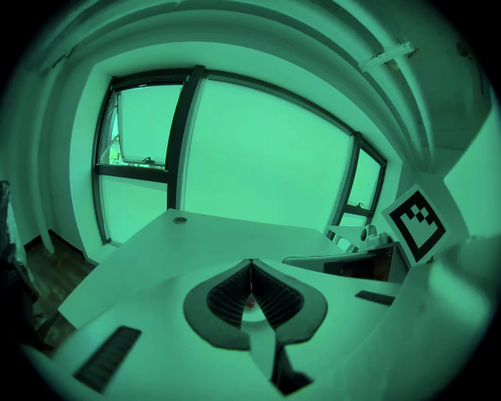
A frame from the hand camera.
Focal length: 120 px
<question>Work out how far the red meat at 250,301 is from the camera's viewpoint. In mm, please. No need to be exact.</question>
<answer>198 mm.</answer>
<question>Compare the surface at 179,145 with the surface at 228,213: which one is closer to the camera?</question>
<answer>It looks like the surface at 179,145 is nearer.</answer>
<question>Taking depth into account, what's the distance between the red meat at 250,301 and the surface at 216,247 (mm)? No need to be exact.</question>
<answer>Looks like 208 mm.</answer>
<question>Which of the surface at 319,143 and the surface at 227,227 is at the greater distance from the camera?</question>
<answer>The farther one is the surface at 319,143.</answer>
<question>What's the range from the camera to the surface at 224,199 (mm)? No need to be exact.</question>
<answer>Approximately 931 mm.</answer>
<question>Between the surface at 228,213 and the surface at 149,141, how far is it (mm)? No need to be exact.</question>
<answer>It comes to 998 mm.</answer>
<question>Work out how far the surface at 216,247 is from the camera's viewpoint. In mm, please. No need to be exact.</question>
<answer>364 mm, roughly.</answer>
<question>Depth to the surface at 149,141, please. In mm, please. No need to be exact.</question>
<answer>Close to 813 mm.</answer>
